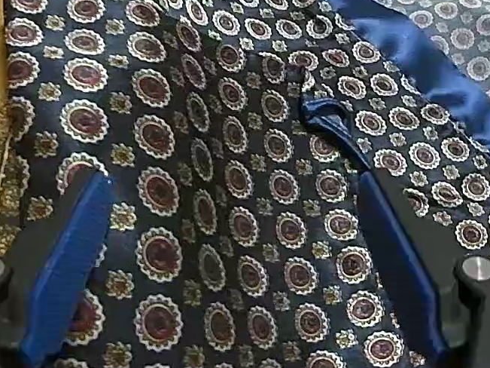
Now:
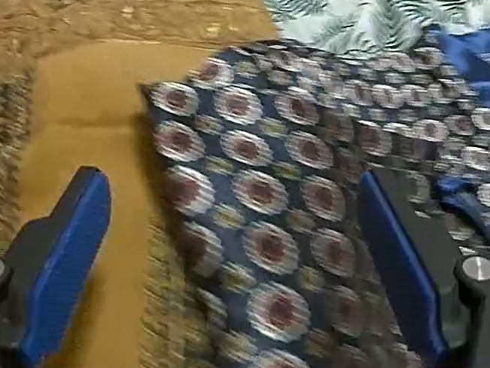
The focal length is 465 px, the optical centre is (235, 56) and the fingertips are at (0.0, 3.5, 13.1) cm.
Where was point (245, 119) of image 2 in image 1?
[92, 20]
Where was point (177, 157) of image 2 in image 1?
[19, 45]
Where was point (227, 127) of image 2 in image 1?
[74, 26]
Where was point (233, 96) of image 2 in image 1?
[85, 1]
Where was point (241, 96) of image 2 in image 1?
[93, 2]
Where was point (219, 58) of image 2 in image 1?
out of view
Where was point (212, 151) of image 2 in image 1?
[53, 43]
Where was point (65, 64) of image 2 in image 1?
out of view
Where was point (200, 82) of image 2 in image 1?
out of view
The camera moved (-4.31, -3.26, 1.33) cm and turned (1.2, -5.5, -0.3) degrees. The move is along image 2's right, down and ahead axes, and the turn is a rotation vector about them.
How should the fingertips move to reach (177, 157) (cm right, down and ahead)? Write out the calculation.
In image 1: (19, 45)
Lens distortion: too large to triangulate
Estimated depth ≈ 14.3 cm
Right of the camera = (x − centre x) × depth ÷ focal length = (177 − 235) × 14.3 ÷ 465 = -1.8 cm
Down from the camera = (y − centre y) × depth ÷ focal length = (157 − 56) × 14.3 ÷ 465 = 3.1 cm
Offset = (right, down, depth) − fingertips = (-1.8, 3.1, 14.3) − (0.0, 3.5, 13.1) = (-1.8, -0.4, 1.2) cm
Would closing now pinch that exact spot? maybe
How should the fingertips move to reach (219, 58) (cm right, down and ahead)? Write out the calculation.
In image 1: out of view, so can't triangulate
Estimated depth ≈ 18.8 cm
Right of the camera = (x − centre x) × depth ÷ focal length = (219 − 235) × 18.8 ÷ 465 = -0.6 cm
Down from the camera = (y − centre y) × depth ÷ focal length = (58 − 56) × 18.8 ÷ 465 = 0.1 cm
Offset = (right, down, depth) − fingertips = (-0.6, 0.1, 18.8) − (0.0, 3.5, 13.1) = (-0.6, -3.4, 5.7) cm
Would closing now pinch that exact spot? no
